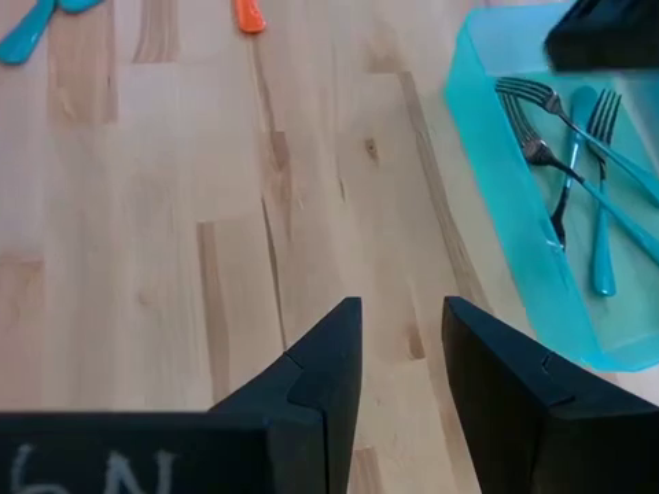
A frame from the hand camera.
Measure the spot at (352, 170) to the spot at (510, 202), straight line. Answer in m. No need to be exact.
~0.11 m.

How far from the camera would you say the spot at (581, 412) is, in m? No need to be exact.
~0.06 m.

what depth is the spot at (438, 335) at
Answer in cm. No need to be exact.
~29 cm.

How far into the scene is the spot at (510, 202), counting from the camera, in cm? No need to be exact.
~29 cm.

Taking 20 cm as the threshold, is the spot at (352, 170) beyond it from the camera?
Yes.

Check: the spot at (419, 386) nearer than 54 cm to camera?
Yes.

